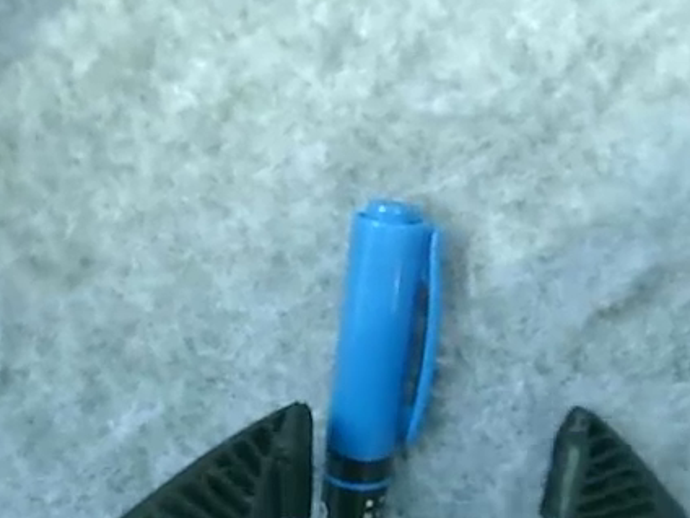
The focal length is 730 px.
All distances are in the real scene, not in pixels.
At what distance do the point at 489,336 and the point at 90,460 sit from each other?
8.0 centimetres

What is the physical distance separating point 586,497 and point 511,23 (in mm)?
70

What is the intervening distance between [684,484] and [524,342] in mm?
35

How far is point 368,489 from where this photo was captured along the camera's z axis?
12.0 centimetres

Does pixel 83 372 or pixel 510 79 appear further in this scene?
pixel 83 372

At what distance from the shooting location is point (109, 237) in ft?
0.43

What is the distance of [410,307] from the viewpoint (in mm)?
115

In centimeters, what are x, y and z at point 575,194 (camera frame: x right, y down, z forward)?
(3.6, -1.0, 11.4)

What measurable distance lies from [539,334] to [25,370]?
0.312 ft

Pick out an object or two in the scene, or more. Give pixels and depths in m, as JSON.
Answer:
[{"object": "blue-capped marker", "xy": [384, 329], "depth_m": 0.114}]

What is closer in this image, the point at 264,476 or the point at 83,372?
the point at 264,476

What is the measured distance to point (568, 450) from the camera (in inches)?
4.17

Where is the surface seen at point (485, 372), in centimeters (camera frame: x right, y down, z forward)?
(2.4, 1.9, 12.1)

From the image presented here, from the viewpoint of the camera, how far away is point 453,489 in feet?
0.41

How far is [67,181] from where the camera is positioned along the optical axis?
0.433 feet

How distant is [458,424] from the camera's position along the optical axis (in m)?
0.12

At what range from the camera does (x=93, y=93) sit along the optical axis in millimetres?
128
